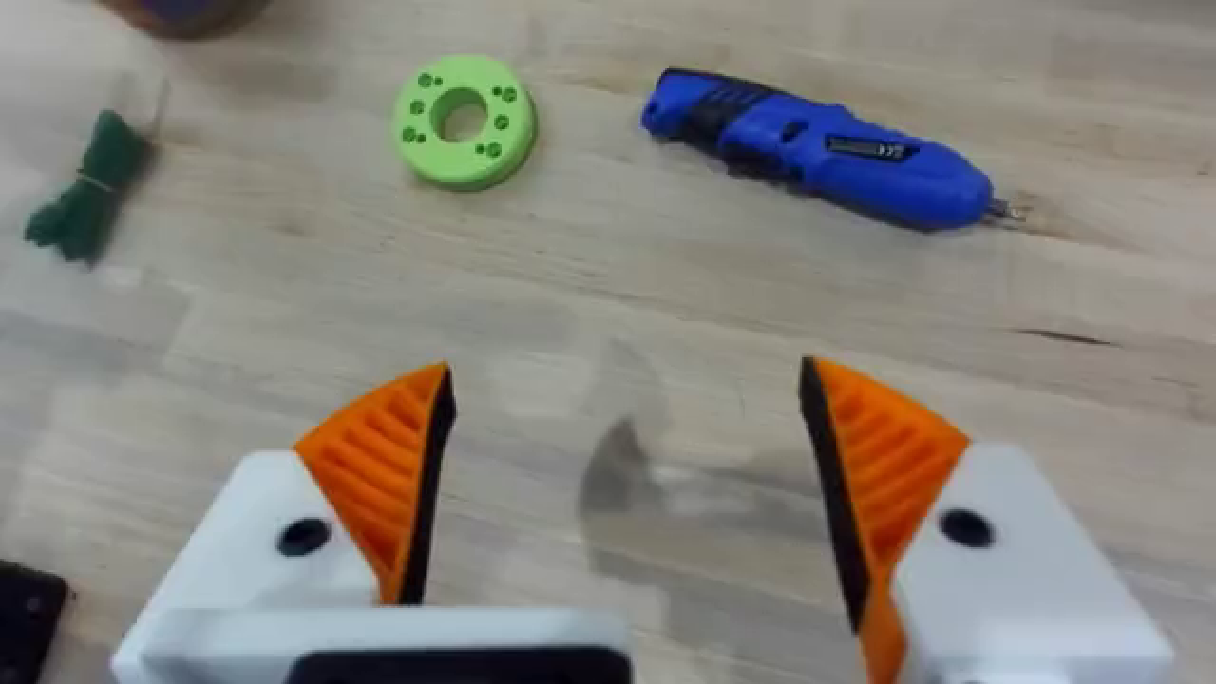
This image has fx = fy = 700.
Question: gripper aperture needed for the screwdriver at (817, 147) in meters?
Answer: Close to 0.052 m.

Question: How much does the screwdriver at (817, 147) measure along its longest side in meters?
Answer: 0.222 m or so.

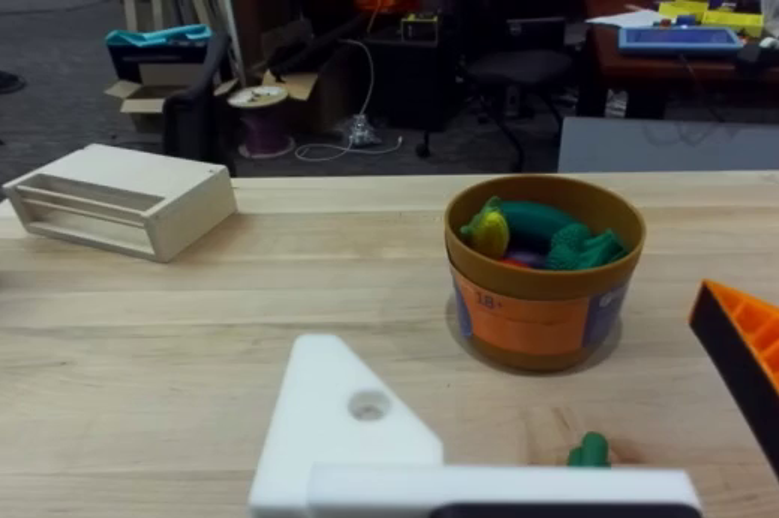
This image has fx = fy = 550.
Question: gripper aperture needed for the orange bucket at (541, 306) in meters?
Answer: Close to 0.120 m.

